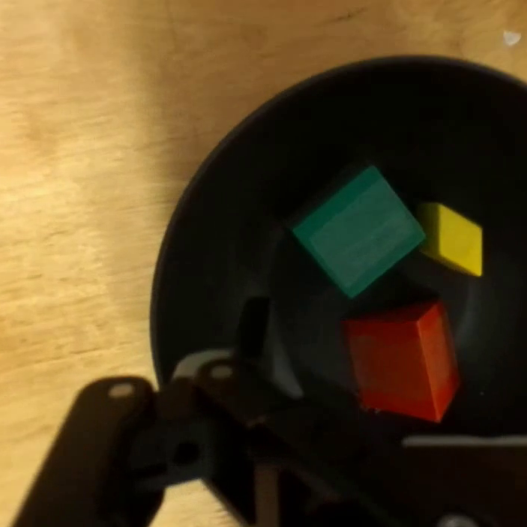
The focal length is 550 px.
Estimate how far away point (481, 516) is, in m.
0.07
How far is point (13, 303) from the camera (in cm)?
22.7
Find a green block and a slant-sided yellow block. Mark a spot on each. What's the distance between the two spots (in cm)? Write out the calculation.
Green block: pixel (361, 231), depth ≈ 20.8 cm
Slant-sided yellow block: pixel (454, 235), depth ≈ 22.0 cm
Difference in the image plane ≈ 3.8 cm
Depth difference = 22.0 - 20.8 = 1.2 cm
Straight-line distance = √(difference in the image plane² + depth difference²) = √(3.8² + 1.2²) = 4.0 cm
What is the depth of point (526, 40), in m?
0.24
